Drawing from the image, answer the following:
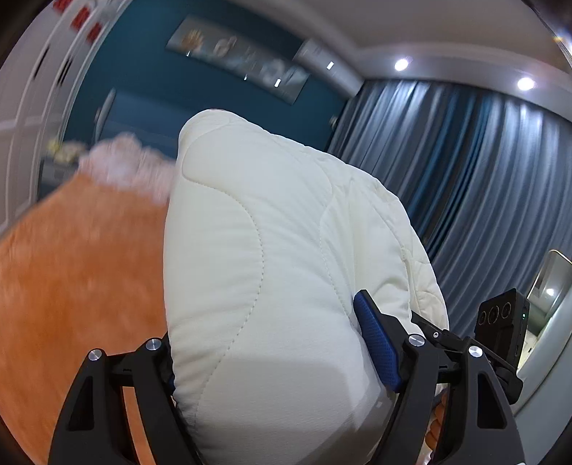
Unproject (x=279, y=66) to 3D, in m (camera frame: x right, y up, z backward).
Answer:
(-0.064, 1.670, -1.805)

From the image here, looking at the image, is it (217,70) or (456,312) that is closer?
(456,312)

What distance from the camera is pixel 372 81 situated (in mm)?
2043

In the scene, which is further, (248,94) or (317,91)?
(317,91)

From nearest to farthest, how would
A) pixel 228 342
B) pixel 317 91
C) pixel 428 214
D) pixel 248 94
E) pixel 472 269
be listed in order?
pixel 228 342 < pixel 472 269 < pixel 428 214 < pixel 248 94 < pixel 317 91

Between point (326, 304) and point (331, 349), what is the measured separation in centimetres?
2.0

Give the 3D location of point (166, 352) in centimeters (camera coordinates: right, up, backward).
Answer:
(-4.7, -4.6, -7.0)

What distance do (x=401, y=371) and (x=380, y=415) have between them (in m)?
0.03

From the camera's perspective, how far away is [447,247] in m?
1.22

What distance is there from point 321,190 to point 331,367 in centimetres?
11.1

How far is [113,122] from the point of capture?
124.7cm

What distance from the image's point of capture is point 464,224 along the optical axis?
1.15 meters

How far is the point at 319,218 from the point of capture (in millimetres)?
128

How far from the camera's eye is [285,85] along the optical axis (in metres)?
1.93

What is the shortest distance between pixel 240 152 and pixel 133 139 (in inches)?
68.95

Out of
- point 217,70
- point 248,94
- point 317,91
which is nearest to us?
point 217,70

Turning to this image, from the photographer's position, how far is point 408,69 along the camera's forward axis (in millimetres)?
1505

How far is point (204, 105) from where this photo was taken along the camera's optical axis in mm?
1678

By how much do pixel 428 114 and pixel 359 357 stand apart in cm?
214.4

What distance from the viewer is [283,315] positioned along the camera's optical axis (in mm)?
80

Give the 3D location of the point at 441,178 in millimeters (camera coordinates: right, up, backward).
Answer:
(1143, 405, -1338)

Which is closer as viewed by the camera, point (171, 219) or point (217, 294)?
point (217, 294)

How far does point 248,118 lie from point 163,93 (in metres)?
0.85
